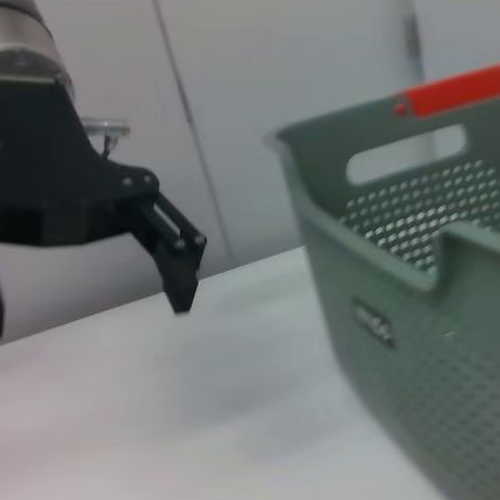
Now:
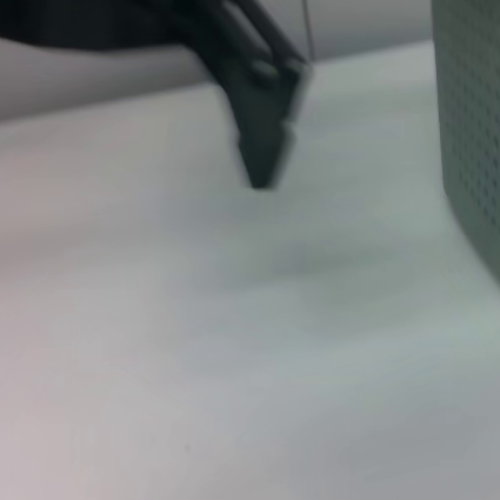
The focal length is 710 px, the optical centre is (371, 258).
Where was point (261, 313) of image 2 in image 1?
[200, 477]
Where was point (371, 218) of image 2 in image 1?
[279, 388]
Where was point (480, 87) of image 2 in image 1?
[334, 291]
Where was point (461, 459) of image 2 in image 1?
out of view
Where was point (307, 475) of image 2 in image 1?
out of view
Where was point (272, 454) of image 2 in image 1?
out of view
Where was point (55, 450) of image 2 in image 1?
out of view
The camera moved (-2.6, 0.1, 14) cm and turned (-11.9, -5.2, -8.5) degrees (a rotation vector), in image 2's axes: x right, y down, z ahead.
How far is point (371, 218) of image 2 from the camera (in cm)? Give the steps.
In image 1: (279, 388)
Lens distortion: small
Without the rotation = (279, 388) rotated by (11.9, 5.2, 8.5) degrees = (338, 229)
Parallax in x = 338 - 371 = -33 px
Pixels from centre = 338 - 371 = -33 px
Depth = (focal length * move right - pixels from centre * move ahead) / parallax = (710 * (-2.6) - (-33) * 14) / (-33) = (-1846 - (-462)) / (-33) = -1384 / (-33) = 41.9 cm
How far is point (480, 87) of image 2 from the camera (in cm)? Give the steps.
In image 1: (334, 291)
Lens distortion: small
Without the rotation = (334, 291) rotated by (11.9, 5.2, 8.5) degrees = (405, 142)
Parallax in x = 405 - 480 = -75 px
Pixels from centre = 405 - 371 = 34 px
Depth = (focal length * move right - pixels from centre * move ahead) / parallax = (710 * (-2.6) - 34 * 14) / (-75) = (-1846 - 476) / (-75) = -2322 / (-75) = 31.0 cm
